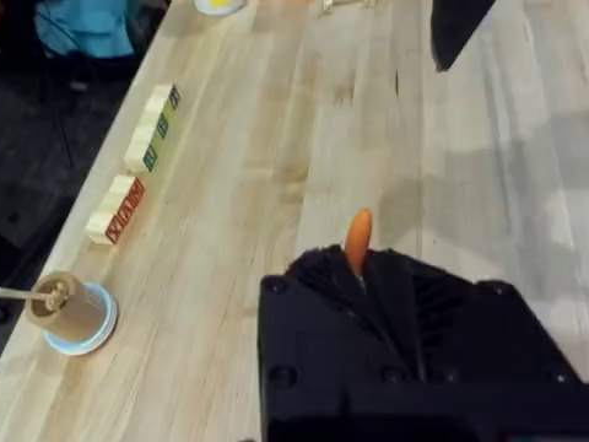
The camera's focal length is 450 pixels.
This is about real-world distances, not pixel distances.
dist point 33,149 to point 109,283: 1.78 metres
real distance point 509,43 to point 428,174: 0.26 metres
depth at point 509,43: 0.66 metres
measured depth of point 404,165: 0.56 metres
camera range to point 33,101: 2.15 metres
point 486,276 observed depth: 0.47 metres
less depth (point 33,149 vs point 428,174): Point 428,174
